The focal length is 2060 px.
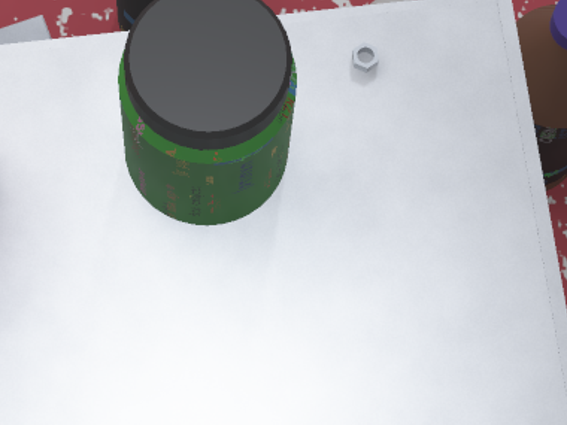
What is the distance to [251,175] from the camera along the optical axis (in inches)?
29.12

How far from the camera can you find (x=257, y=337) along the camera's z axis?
2.545 feet

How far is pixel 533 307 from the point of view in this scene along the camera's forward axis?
2.572ft

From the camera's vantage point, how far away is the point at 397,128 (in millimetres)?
804
